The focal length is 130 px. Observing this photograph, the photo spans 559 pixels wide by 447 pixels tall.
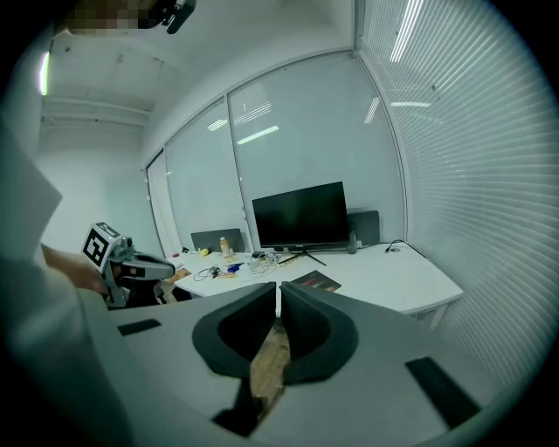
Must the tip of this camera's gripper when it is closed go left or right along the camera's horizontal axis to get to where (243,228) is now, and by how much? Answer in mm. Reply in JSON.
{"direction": "left", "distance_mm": 328}

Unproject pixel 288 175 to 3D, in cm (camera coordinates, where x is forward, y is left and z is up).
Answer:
(97.5, -7.1, 35.2)

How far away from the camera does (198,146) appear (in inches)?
49.46

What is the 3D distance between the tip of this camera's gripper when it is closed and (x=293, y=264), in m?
0.773

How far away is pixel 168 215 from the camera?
1711 mm

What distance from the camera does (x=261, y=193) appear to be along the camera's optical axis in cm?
108.1

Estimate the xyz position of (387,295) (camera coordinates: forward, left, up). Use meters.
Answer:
(0.389, -0.421, -0.291)

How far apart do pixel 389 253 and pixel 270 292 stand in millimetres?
913

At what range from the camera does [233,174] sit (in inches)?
44.89

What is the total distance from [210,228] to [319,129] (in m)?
1.394

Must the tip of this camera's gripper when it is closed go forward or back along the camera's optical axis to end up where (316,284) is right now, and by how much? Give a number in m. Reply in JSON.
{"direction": "forward", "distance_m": 0.483}

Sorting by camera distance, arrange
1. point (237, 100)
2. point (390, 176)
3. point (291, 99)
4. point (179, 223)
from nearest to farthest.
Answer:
point (390, 176) < point (291, 99) < point (237, 100) < point (179, 223)

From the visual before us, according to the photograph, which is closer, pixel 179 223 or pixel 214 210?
pixel 214 210

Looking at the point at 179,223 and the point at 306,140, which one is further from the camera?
the point at 179,223

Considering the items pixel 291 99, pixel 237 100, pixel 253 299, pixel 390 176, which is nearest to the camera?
pixel 253 299

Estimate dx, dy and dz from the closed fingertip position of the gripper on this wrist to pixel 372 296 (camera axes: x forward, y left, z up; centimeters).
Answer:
(30.8, -37.3, -24.3)

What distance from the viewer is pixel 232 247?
125.4cm

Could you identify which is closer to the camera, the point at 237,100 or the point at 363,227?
the point at 363,227

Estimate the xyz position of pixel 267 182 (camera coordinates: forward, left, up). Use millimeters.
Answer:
(1044, 94, 317)

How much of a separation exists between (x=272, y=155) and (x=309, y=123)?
382mm

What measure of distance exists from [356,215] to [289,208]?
45.8 centimetres

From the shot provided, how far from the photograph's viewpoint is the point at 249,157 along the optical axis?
1062mm

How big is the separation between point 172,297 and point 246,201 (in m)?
1.859

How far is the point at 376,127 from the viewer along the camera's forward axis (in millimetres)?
687

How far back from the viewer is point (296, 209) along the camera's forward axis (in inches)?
32.38

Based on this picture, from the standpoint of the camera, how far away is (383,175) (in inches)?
29.29

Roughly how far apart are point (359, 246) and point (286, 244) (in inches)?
20.31
